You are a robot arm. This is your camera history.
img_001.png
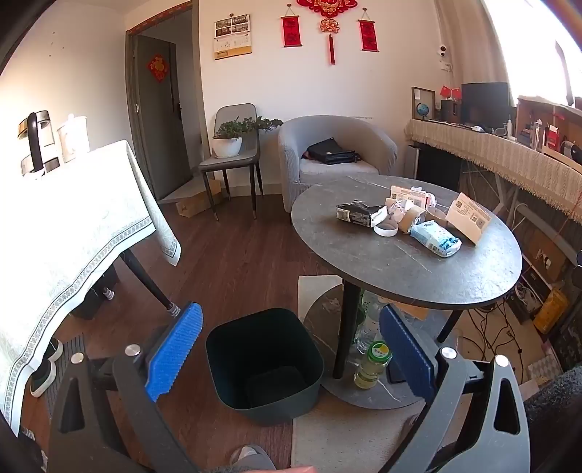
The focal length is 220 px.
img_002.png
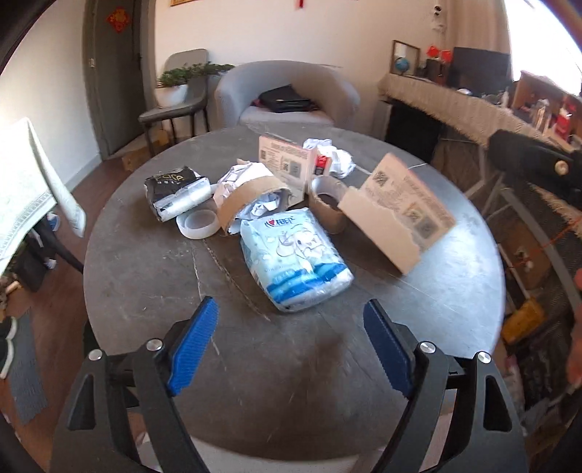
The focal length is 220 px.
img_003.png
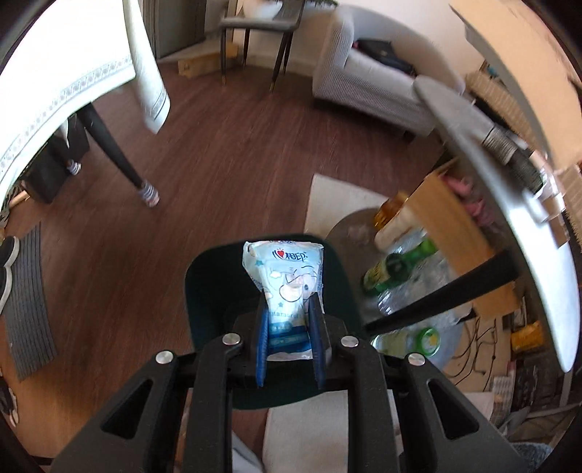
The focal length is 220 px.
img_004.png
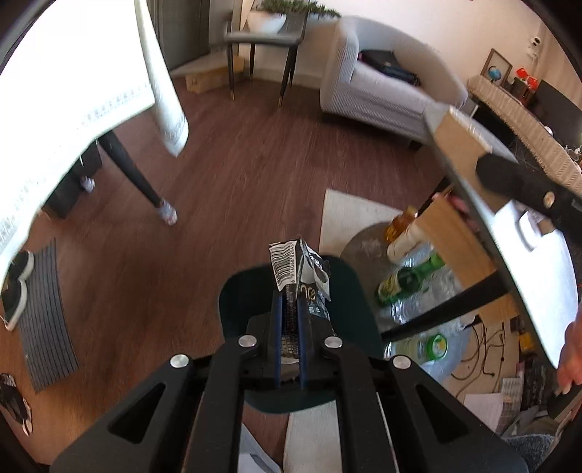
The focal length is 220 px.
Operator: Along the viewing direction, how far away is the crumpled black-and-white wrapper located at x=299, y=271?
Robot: 13.3 cm
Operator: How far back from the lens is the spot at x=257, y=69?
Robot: 130.1 cm
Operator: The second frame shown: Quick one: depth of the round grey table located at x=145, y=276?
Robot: 13.8 cm
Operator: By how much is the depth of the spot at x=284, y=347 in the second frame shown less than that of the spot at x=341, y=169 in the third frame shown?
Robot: 72.1 cm
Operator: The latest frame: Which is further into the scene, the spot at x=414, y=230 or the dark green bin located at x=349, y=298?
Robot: The spot at x=414, y=230
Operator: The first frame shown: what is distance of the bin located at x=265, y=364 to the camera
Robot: 60.9 cm
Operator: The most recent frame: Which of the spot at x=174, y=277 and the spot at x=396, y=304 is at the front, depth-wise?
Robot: The spot at x=396, y=304
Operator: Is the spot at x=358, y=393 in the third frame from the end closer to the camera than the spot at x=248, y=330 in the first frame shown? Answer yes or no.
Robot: Yes
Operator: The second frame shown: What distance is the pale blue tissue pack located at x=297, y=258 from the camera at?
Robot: 13.2 cm
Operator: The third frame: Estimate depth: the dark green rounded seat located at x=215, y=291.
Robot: 40.3 cm
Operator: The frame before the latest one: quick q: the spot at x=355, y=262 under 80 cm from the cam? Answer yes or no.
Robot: Yes
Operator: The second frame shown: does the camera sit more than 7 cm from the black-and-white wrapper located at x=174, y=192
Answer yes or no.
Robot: Yes
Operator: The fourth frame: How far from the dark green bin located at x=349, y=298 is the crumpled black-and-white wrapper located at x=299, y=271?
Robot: 27.4 cm
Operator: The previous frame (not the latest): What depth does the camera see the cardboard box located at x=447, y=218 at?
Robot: 25.3 cm
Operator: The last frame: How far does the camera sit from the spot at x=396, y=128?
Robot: 95.0 cm
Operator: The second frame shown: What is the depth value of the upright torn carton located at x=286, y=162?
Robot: 20.5 cm
